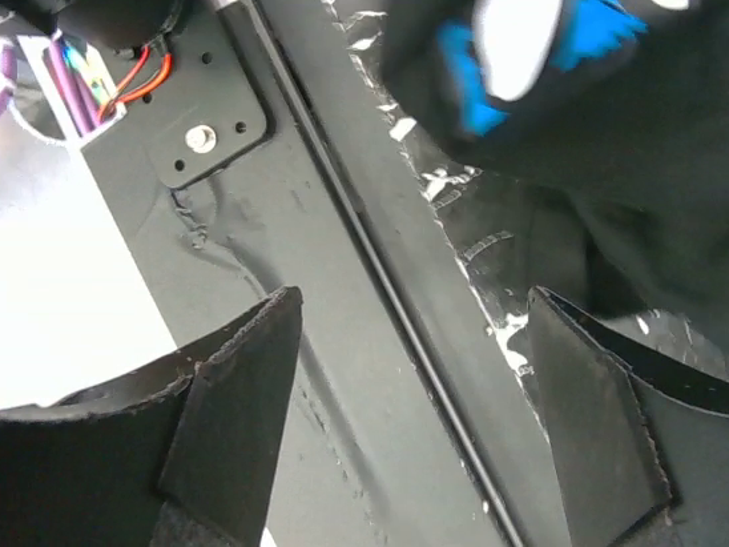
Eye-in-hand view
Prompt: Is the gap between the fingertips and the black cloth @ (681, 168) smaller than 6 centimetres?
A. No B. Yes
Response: A

